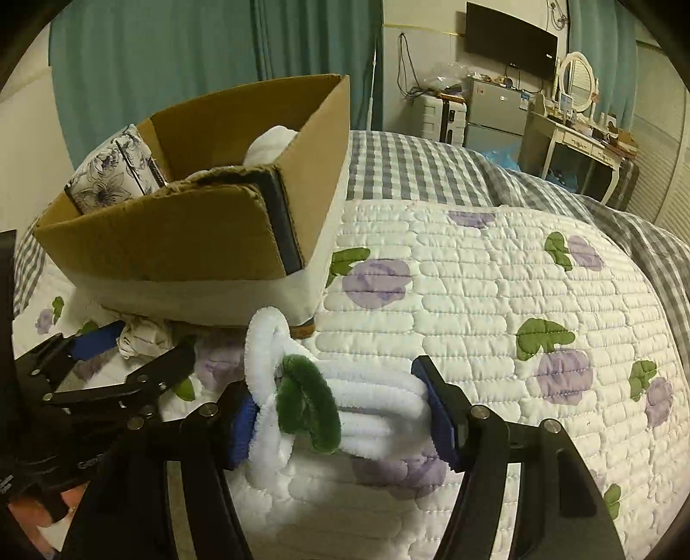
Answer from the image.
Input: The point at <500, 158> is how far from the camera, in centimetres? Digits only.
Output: 110.6
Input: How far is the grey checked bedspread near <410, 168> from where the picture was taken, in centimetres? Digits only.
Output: 26.5
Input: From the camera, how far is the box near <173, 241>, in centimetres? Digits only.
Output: 8.2
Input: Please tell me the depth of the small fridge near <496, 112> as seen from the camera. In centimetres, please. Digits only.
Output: 112.1
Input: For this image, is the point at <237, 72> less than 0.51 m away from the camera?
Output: No
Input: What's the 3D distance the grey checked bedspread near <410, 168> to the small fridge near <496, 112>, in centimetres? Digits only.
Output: 150.0
